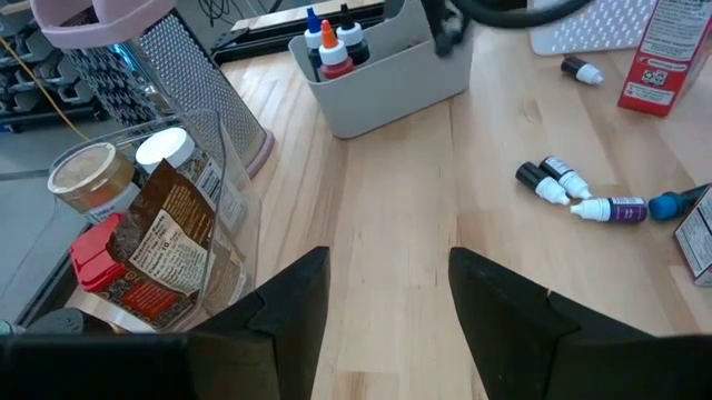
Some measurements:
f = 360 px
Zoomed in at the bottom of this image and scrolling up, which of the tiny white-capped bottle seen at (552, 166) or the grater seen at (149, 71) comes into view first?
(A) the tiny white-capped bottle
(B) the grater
A
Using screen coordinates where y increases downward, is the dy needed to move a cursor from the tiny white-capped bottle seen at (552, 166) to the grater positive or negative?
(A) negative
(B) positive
A
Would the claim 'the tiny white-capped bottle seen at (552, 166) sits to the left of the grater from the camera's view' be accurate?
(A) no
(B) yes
A
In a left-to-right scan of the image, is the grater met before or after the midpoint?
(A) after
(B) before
B
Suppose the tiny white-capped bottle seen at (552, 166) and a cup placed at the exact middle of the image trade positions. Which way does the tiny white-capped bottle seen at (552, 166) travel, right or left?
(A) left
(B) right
A
